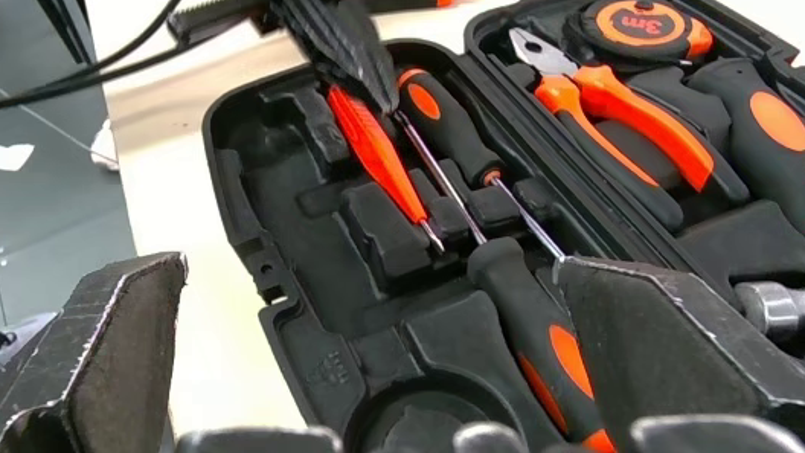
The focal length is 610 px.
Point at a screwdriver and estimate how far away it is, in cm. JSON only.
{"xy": [427, 104], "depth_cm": 30.2}
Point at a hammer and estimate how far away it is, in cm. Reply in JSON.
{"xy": [781, 311], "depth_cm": 21.6}
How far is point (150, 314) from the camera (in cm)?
8.4
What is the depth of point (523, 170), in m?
0.273
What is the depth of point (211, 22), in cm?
28.6
